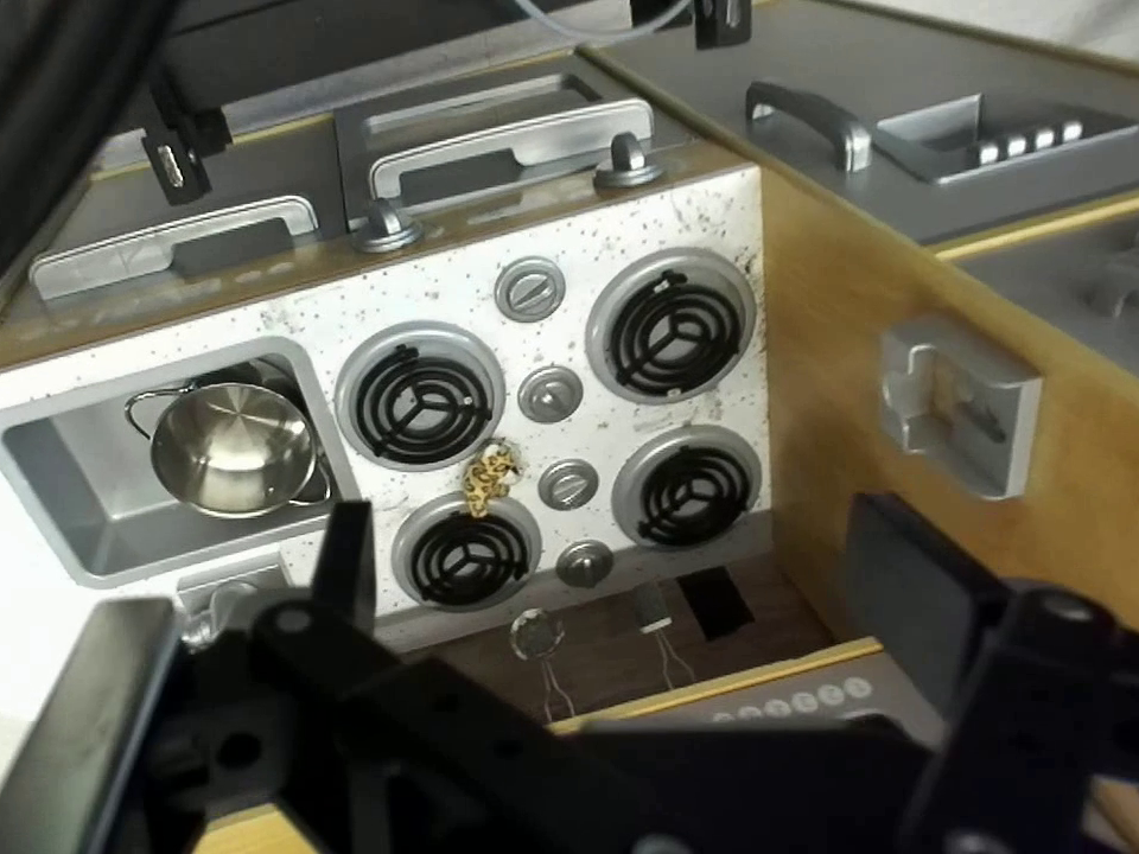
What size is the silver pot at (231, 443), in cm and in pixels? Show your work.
Physical size ≈ 13.1 cm
Edge pixels: (152, 466), (311, 428)
Apparent size = √((311 - 152)² + (466 - 428)²) = 163 px
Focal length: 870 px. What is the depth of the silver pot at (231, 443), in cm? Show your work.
Depth = focal length × physical size / apparent size = 870 × 13.1 / 163 = 69.9 cm
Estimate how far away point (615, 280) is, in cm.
62.1
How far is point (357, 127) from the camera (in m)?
0.901
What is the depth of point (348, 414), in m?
0.664
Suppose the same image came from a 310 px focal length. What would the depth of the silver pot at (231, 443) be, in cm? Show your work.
Depth = focal length × physical size / apparent size = 310 × 13.1 / 163 = 24.9 cm
